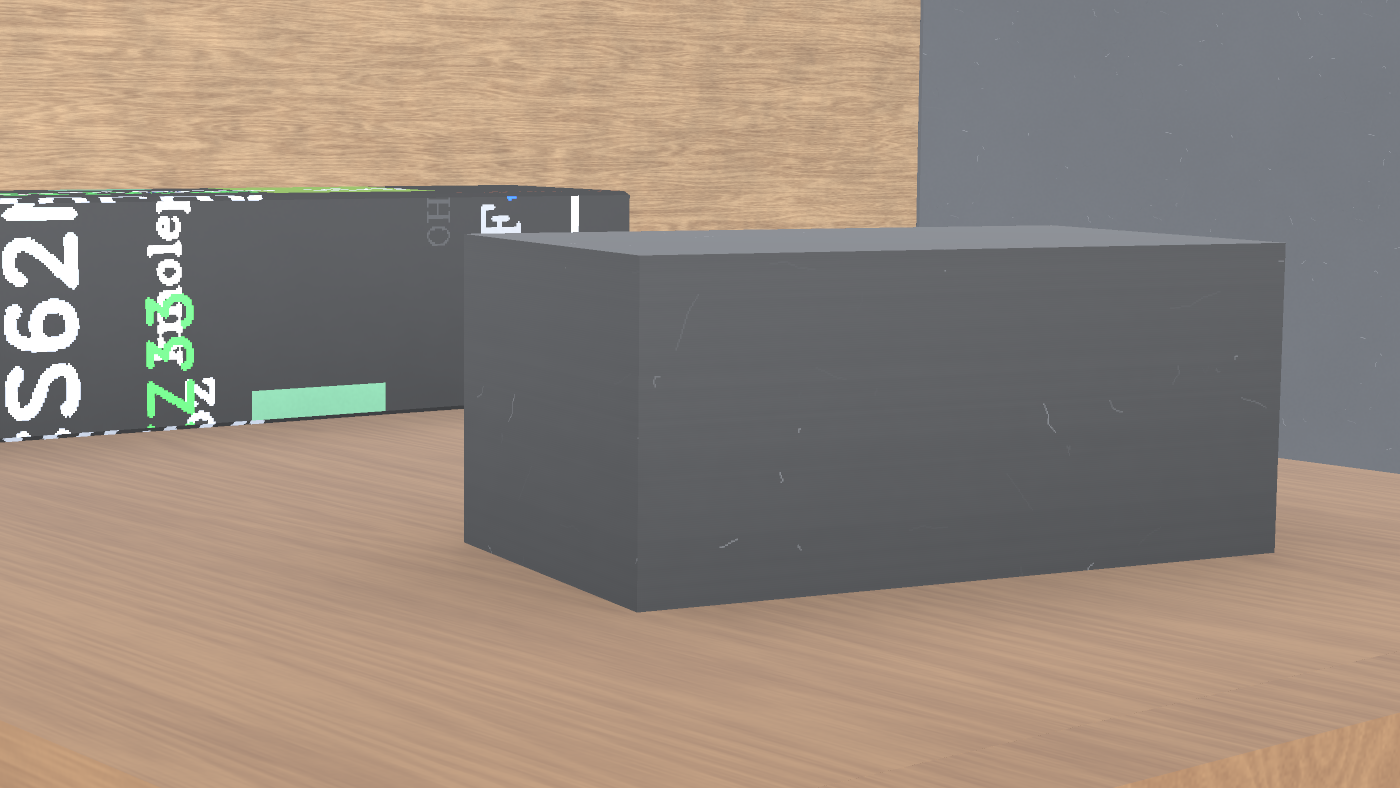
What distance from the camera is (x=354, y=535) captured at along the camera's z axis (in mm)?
342

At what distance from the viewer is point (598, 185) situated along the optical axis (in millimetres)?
3949

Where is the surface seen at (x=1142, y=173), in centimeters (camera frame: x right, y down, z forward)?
(12.7, -6.3, 71.5)

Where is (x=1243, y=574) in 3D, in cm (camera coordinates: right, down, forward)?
(6.9, 2.3, 31.9)

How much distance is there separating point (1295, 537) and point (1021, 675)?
0.331 feet

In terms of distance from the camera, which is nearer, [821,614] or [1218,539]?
[821,614]

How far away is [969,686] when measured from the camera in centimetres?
25.5

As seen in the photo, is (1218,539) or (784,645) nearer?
(784,645)

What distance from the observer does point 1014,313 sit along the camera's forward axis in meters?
0.31

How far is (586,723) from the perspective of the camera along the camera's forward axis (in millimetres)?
238

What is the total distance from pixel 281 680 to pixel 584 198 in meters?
0.25

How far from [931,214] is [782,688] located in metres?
0.47

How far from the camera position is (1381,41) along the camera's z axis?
28.04 inches

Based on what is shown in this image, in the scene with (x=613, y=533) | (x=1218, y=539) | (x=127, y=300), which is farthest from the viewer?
(x=127, y=300)

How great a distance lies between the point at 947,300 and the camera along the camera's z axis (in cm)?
30.7

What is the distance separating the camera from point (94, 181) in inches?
132.47

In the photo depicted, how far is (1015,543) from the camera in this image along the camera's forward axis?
0.32m

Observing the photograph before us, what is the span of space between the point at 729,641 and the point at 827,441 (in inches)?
1.38

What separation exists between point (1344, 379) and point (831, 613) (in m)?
0.47

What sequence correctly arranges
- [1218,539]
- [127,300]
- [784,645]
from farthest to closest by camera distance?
[127,300] > [1218,539] > [784,645]

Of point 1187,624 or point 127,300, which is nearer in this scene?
point 1187,624

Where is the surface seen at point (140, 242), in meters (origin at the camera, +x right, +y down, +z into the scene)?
(-0.099, -0.027, 0.443)

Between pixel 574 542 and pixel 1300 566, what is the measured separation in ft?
0.31
